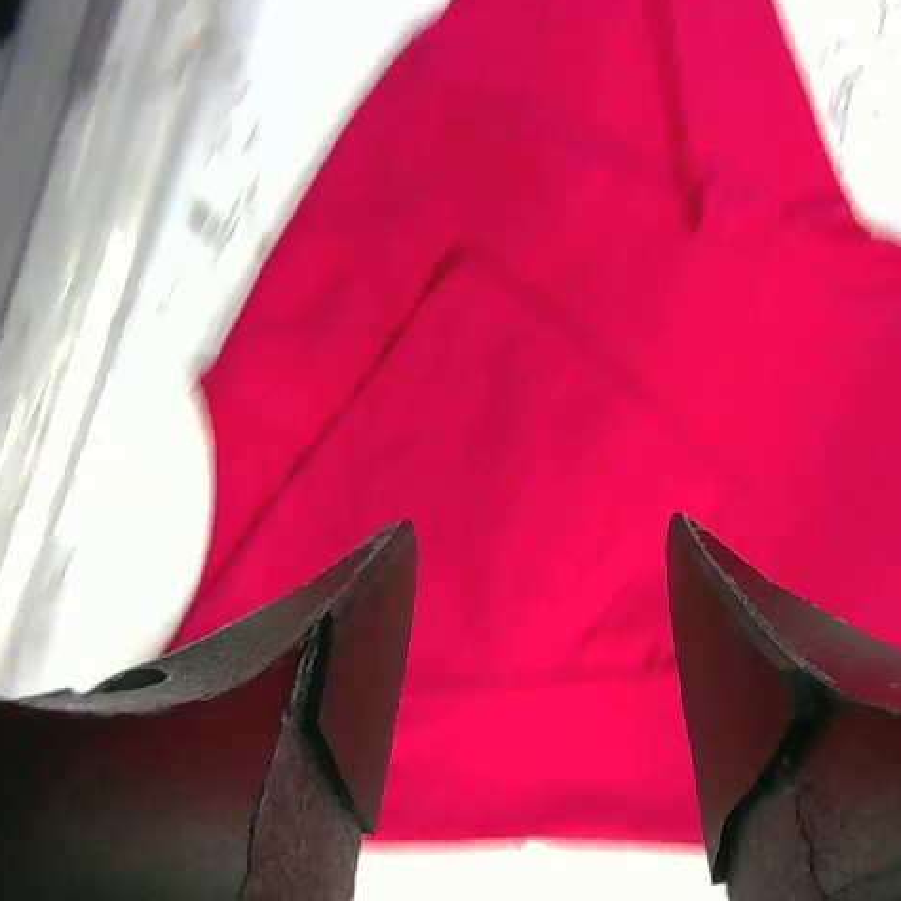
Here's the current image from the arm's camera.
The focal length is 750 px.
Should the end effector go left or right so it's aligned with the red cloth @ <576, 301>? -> Right, as far as I can tell.
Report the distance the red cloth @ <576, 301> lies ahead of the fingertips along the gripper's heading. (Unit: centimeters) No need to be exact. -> 16 centimeters from the fingertips.
